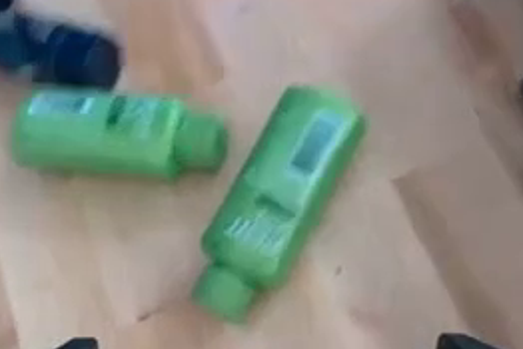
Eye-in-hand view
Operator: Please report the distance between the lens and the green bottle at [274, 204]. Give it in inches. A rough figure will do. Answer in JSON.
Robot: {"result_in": 10}
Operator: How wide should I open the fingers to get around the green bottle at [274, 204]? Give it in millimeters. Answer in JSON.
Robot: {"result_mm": 36}
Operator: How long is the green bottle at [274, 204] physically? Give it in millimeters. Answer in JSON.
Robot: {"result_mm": 99}
